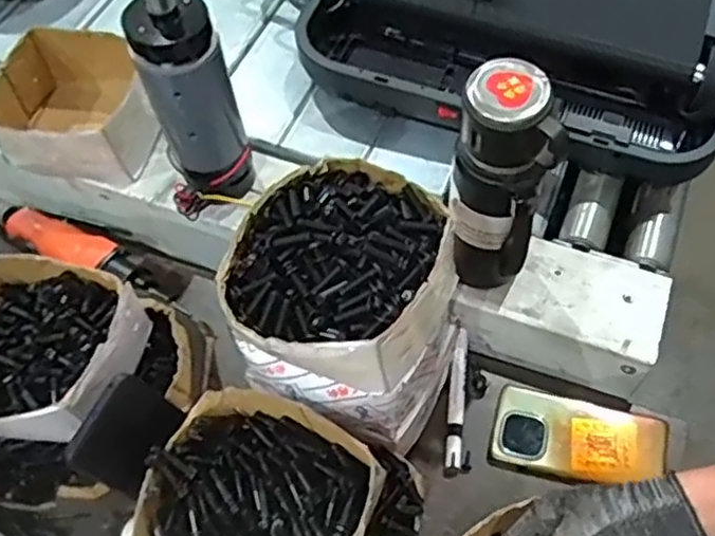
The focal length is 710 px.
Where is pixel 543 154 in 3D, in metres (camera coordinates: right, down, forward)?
(0.140, -0.085, 0.522)

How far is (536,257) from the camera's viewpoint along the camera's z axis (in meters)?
0.709

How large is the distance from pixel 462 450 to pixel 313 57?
44.1 centimetres

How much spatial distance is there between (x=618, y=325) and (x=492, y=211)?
0.638ft

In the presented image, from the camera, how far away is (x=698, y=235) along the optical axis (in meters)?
1.655

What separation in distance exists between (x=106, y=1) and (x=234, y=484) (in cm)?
63.8

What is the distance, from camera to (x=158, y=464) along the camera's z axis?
1.769 feet

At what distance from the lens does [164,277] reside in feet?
2.600

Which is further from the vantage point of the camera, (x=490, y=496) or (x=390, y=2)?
(x=390, y=2)

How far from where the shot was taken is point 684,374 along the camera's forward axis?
1432 millimetres

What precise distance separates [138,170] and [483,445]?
45.8 centimetres

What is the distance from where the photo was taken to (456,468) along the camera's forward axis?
656 millimetres

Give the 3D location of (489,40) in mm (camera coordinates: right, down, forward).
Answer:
(151, -259, 799)

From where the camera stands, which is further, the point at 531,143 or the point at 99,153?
the point at 99,153

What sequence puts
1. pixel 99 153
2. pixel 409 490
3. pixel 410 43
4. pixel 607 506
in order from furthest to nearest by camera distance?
pixel 410 43, pixel 99 153, pixel 409 490, pixel 607 506

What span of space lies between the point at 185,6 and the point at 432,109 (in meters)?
0.268

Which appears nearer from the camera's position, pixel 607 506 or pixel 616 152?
pixel 607 506

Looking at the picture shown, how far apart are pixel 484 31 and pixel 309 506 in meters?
0.544

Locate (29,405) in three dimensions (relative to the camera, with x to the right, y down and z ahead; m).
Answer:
(-0.262, 0.111, 0.605)

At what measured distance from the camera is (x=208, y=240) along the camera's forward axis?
2.594 feet

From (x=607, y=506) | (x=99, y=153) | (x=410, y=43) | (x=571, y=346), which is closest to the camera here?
(x=607, y=506)

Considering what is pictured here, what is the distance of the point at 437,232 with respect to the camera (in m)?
0.507

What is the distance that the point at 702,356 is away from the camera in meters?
1.439
